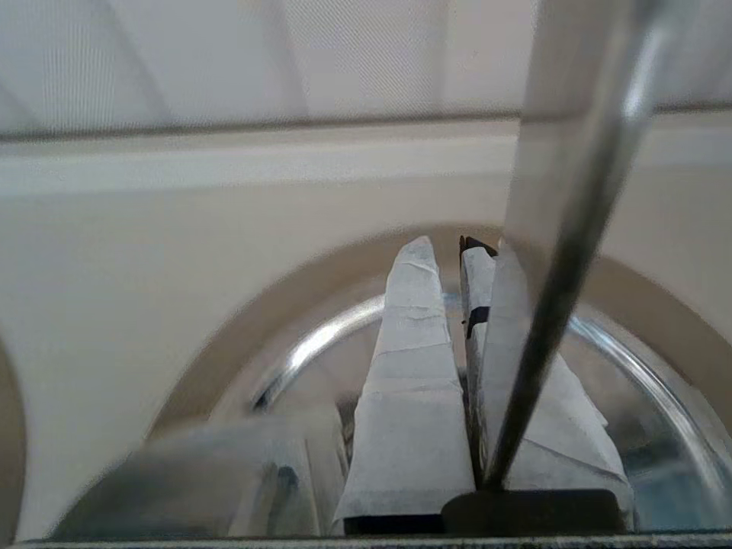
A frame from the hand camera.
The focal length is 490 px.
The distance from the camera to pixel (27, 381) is 0.259 m.
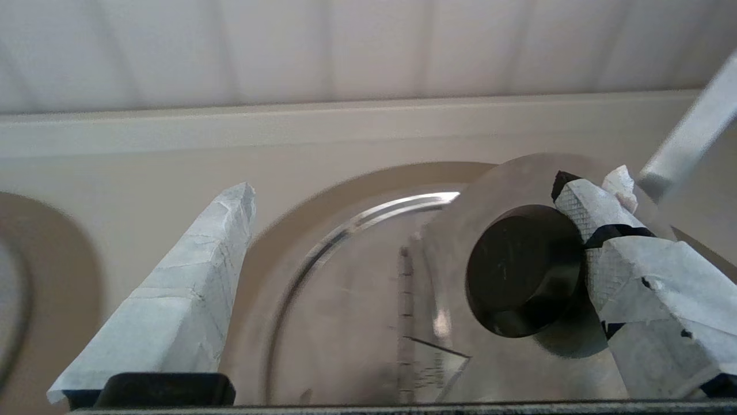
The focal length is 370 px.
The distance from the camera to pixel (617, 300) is 0.082 m.
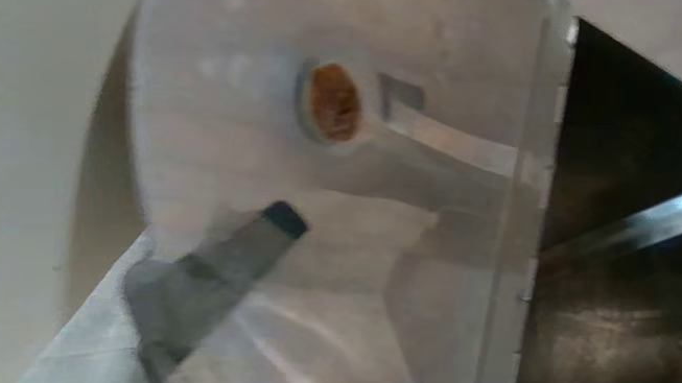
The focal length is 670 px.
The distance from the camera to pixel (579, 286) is 0.173 m.
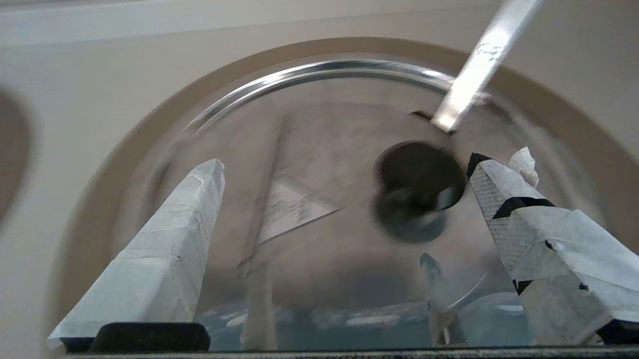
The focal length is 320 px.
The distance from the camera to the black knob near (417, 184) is 0.148 m.
